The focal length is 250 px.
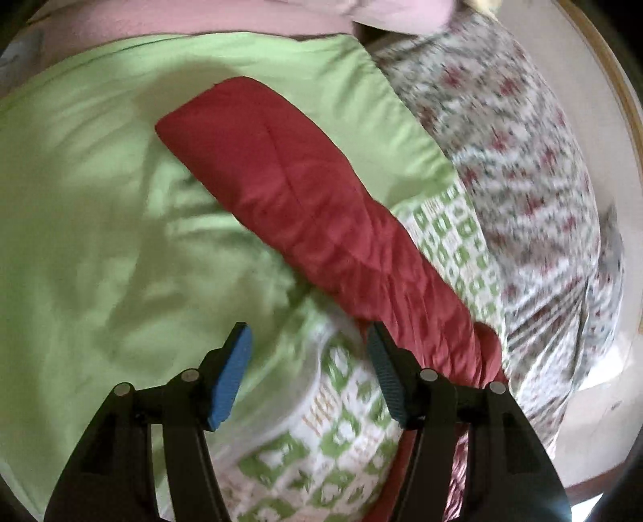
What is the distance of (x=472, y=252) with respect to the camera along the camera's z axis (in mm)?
409

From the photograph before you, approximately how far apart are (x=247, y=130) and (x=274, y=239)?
0.226 ft

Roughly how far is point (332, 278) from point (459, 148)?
390 mm

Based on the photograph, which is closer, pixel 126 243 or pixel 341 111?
pixel 126 243

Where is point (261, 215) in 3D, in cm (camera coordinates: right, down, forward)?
(-2.7, -2.7, 13.5)

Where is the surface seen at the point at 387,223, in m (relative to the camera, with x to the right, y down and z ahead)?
(0.073, -0.037, 0.223)

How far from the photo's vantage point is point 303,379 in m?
0.137

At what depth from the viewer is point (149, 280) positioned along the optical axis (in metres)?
0.109

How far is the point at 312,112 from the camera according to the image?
272mm

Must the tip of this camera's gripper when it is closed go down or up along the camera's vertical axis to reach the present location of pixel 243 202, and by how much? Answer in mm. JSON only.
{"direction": "up", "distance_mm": 68}

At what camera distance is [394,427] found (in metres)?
0.198

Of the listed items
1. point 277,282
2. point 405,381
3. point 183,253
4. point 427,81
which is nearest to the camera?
point 405,381

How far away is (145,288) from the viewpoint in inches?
4.19

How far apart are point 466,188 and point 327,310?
15.65 inches

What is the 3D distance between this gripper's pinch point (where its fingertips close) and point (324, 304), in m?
0.056

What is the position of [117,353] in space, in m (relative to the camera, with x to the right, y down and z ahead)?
(-0.092, 0.043, 0.086)

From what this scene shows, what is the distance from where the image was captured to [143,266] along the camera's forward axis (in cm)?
10.8

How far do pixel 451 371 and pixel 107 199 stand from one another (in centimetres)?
34.6

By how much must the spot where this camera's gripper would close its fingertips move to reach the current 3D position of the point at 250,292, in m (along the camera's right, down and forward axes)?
(-0.036, -0.016, 0.018)

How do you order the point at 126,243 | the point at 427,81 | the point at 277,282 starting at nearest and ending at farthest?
the point at 126,243 → the point at 277,282 → the point at 427,81

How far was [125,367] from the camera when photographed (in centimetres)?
8.6

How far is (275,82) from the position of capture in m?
0.232

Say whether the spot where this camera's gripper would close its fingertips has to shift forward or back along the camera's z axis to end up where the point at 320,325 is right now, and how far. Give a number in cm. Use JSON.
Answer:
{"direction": "forward", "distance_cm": 4.7}

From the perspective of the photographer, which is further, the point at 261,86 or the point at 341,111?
the point at 341,111

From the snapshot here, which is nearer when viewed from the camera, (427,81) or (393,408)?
(393,408)

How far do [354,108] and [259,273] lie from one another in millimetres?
309

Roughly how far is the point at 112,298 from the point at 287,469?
5.73 inches
